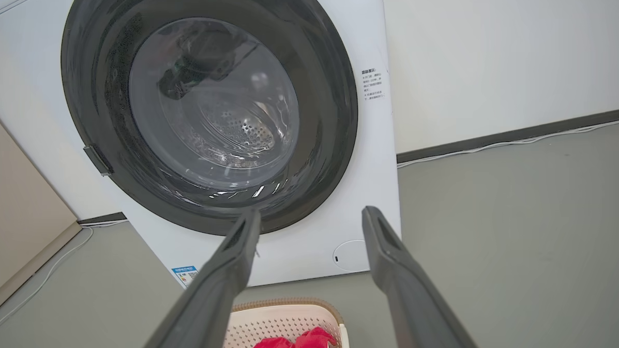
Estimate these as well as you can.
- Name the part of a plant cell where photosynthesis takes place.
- The chloroplast
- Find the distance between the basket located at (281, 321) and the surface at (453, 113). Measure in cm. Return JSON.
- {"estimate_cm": 109.0}
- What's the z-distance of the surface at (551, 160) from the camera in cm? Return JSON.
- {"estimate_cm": 91.0}
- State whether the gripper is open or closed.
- The gripper is open, with a gap between its two fingers.
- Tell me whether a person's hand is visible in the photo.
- No, there is no person's hand in view.
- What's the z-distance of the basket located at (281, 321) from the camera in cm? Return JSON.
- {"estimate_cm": 50.4}
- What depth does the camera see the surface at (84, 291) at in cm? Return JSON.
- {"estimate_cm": 91.1}
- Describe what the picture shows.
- A gripper's two grey fingers point toward a white front-loading washing machine with a dark round door, with a light basket holding something red on the grey floor in front of it.
